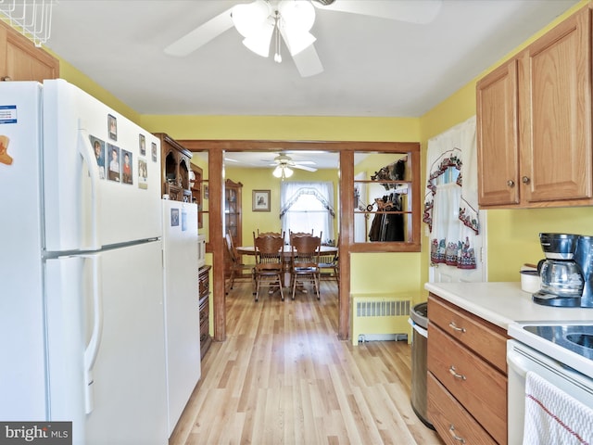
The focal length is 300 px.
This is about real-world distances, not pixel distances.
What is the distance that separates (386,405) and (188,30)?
2649mm

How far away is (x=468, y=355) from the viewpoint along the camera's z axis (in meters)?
1.31

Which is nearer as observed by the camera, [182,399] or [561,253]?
[561,253]

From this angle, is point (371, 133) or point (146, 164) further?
point (371, 133)

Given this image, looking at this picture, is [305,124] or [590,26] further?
[305,124]

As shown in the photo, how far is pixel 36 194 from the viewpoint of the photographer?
2.99 ft

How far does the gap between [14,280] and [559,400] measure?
1617 millimetres

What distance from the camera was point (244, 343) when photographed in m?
3.02

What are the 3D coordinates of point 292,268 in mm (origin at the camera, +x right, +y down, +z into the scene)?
(-66, 722, 4680)

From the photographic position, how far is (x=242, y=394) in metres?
2.14

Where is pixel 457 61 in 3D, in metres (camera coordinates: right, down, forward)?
(1.09, -1.09, 2.02)

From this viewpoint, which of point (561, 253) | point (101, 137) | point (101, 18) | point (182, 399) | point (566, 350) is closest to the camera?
point (566, 350)

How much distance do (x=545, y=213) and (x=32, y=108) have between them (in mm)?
2284

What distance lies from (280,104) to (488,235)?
2029mm

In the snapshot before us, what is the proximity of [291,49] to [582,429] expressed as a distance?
1646mm

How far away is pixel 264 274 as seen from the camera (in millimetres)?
4551

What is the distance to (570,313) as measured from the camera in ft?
3.81

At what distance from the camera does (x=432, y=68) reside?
2.10 metres

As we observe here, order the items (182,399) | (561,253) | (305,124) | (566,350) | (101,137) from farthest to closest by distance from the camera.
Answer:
(305,124) → (182,399) → (561,253) → (101,137) → (566,350)

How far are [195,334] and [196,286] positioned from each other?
0.34 metres

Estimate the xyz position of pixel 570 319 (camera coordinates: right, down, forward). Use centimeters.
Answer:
(101, 36, 109)

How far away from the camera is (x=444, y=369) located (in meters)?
1.51

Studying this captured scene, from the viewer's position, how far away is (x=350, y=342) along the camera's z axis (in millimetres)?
3033
